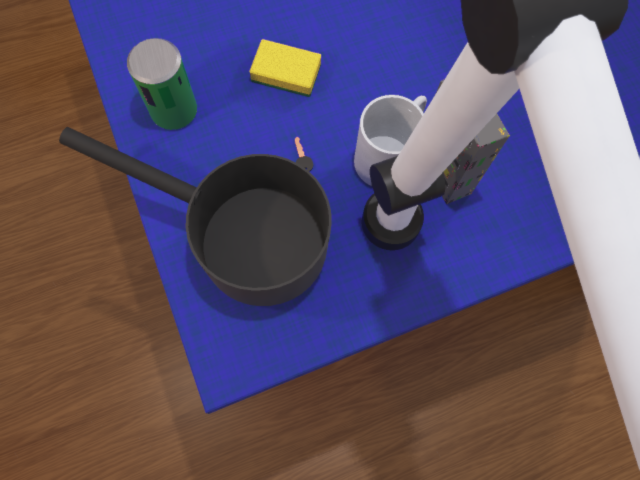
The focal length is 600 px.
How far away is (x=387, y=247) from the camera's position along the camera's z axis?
771 millimetres

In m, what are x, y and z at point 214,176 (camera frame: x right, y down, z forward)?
(-0.128, -0.077, 0.721)

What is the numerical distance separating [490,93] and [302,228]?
16.83 inches

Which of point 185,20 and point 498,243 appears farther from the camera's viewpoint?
point 185,20

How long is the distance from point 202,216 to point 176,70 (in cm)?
18.1

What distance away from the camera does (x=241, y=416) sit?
4.423ft

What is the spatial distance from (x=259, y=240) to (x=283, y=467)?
733 millimetres

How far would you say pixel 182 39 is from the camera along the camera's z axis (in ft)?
2.896

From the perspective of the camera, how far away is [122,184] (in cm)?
152.3

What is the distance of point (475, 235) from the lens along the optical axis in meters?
0.793

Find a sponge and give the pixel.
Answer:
(285,68)

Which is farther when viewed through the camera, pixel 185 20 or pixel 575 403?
pixel 575 403

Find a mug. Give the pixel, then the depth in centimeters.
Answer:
(385,130), 81.7 centimeters

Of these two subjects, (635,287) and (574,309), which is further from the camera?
(574,309)

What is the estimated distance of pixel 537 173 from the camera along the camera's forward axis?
2.703ft

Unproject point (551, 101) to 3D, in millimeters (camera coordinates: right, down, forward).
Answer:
(121, -72, 311)

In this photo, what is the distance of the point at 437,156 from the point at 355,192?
0.299 meters

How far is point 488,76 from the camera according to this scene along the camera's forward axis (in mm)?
373

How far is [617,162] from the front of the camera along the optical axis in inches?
11.86
